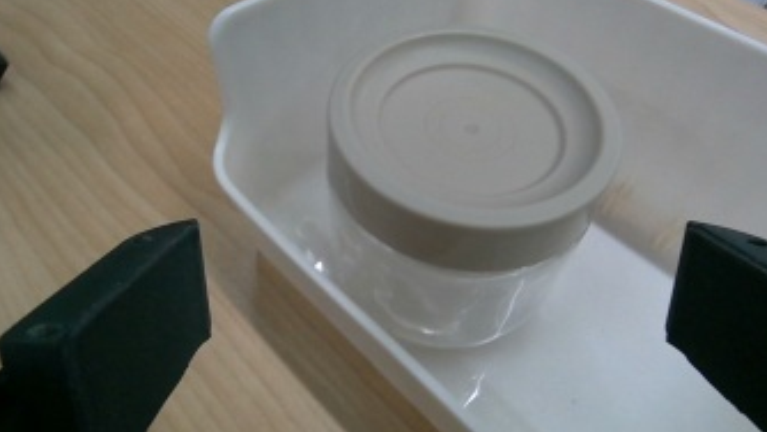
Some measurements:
Width of the round white lid @ x=476, y=136 please. Answer in a sentence. I'd say 72 millimetres.
So how far away from us is the white tray @ x=572, y=405 in this picture? Tell me briefly. Looks like 173 millimetres.
Give the depth of the round white lid @ x=476, y=136 relative to the camera. Tell me briefly. Somewhere near 136 millimetres.
How distant is the round white lid @ x=476, y=136 from the white tray @ x=572, y=405? Tell me briefly. 104 millimetres or so.
